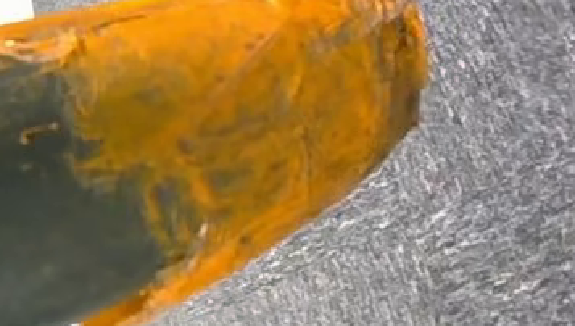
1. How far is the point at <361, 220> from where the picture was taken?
79.2 cm
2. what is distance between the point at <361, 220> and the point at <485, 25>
25.2 cm
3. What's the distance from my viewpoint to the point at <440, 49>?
70.7 cm
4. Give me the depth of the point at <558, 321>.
63.5 cm
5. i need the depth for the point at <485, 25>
66.8 cm
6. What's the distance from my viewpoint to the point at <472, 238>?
69.3 cm
